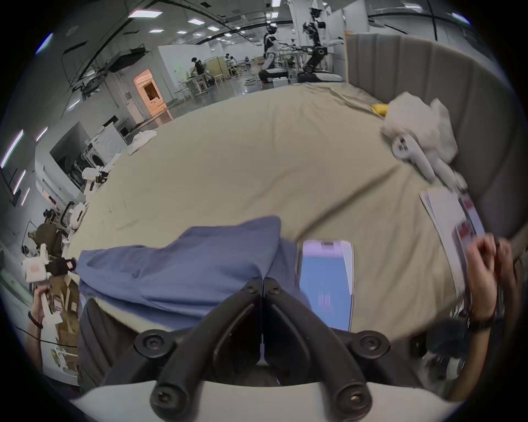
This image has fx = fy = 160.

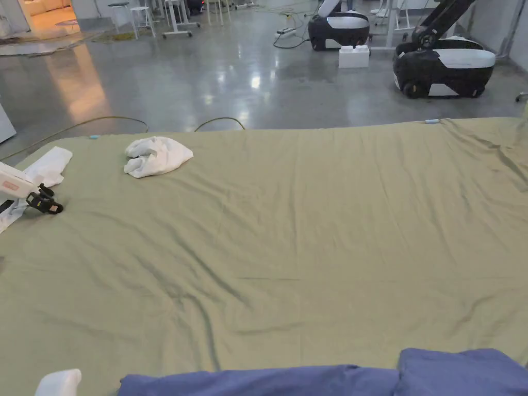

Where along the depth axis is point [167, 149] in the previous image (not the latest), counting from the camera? 52.0 centimetres
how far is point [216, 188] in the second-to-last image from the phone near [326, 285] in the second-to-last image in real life 26.5 centimetres
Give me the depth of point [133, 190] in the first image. 41.7 centimetres
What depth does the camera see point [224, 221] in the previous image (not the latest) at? 26.0 centimetres
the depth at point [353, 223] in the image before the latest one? 20.8 centimetres
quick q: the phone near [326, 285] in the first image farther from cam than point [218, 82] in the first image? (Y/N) N
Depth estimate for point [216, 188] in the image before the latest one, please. 31.1 centimetres
